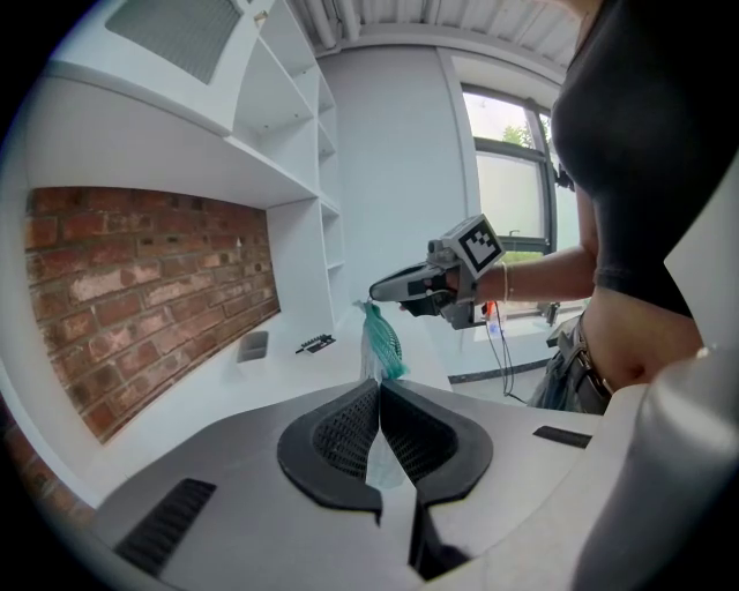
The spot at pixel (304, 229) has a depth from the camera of 0.585 meters.
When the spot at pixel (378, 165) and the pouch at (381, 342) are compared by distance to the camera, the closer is the pouch at (381, 342).
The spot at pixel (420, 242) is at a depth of 0.982 meters.
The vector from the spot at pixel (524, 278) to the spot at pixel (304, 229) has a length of 0.641 meters.
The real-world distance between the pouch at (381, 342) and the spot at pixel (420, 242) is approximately 0.956 meters.
